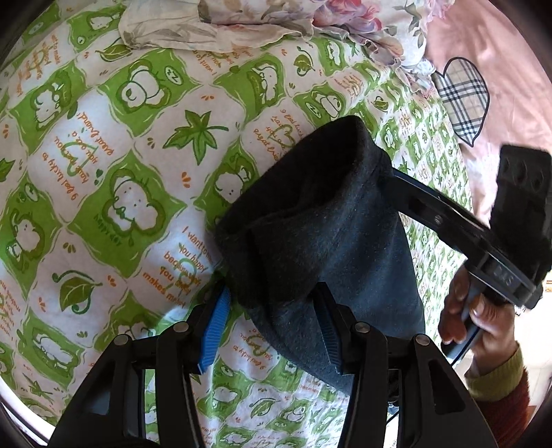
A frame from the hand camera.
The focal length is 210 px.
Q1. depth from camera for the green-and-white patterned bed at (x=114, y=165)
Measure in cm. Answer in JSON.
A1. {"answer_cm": 7.2}

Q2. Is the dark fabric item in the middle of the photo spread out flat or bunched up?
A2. It is bunched up, with folds and creases in it.

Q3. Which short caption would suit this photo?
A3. A dark piece of fabric lies bunched up on a green-and-white patterned sheet as black grippers reach in.

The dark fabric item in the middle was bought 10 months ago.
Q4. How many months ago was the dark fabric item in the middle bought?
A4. It was bought 10 months ago.

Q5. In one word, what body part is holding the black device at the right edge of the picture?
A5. Hand

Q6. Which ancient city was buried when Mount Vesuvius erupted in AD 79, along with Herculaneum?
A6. Pompeii

